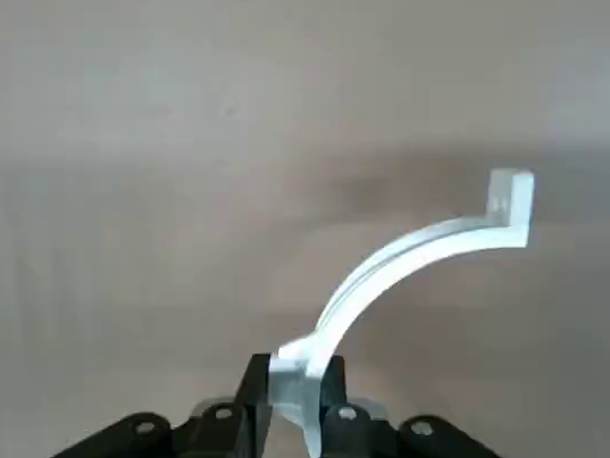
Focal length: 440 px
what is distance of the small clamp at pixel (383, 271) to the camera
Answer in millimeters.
Close to 128 millimeters.
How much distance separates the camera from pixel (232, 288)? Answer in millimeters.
That's 228 millimeters.
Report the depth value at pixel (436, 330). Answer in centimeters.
About 21.9 centimeters from the camera.
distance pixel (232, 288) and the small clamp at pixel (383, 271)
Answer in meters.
They're about 0.118 meters apart.
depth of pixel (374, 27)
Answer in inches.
7.8 inches, roughly.
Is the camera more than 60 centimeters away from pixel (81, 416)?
No
